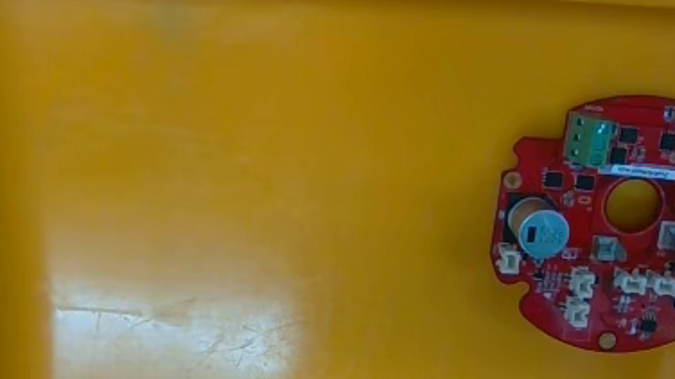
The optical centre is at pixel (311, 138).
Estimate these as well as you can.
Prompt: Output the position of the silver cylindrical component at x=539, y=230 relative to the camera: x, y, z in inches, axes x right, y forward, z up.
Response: (2.8, 8.8, -1.1)

